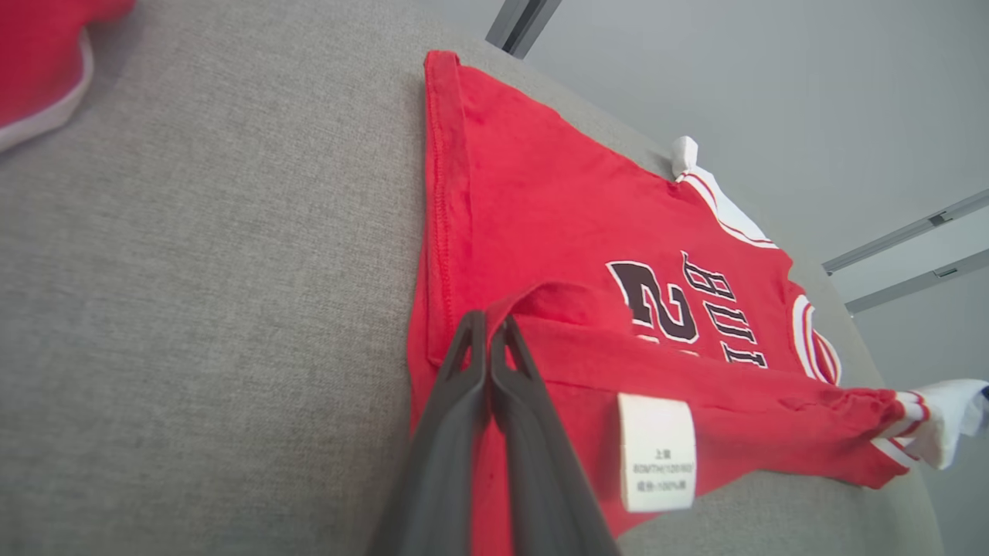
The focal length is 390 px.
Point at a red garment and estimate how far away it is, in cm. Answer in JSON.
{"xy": [558, 226], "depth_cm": 21.8}
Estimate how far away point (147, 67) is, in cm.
14.4
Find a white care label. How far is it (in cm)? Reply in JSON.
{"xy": [657, 422], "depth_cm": 11.5}
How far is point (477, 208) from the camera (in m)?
0.189
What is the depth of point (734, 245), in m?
0.341
